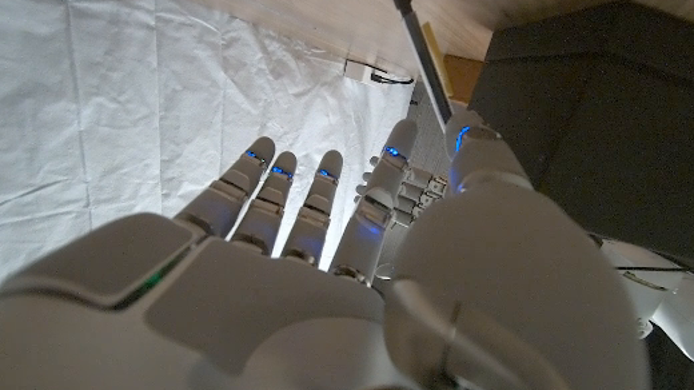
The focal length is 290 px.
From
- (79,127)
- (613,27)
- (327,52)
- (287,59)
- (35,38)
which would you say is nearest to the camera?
(613,27)

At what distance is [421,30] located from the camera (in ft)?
0.45

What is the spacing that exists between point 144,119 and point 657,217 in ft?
2.10

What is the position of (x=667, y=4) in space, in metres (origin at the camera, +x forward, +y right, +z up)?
(0.096, 0.104, 0.057)

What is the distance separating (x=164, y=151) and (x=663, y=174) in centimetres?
65.2

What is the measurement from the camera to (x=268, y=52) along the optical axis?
2.115 feet

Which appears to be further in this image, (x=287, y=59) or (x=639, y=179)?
(x=287, y=59)

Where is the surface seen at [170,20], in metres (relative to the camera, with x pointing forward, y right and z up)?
(0.490, -0.303, 0.275)

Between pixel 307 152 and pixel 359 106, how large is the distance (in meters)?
0.24

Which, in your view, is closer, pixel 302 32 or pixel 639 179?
pixel 639 179

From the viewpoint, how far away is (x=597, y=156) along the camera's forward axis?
11.5 cm

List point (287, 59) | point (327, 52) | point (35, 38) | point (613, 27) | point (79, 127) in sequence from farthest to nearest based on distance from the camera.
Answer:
1. point (327, 52)
2. point (287, 59)
3. point (79, 127)
4. point (35, 38)
5. point (613, 27)

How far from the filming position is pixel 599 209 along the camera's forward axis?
0.12m

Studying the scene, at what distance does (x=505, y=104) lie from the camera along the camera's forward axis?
15.4 centimetres

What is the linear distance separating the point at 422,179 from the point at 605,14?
13.23 inches

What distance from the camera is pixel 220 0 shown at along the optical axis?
402 millimetres

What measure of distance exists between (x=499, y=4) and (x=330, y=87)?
0.72m

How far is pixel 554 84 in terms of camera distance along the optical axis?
0.12 m

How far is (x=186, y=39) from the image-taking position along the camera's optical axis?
0.52 m

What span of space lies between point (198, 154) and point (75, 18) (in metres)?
0.27

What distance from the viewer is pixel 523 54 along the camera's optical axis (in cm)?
14.6

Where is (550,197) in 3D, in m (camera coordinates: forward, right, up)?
(0.120, 0.081, -0.001)

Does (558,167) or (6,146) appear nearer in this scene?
(558,167)
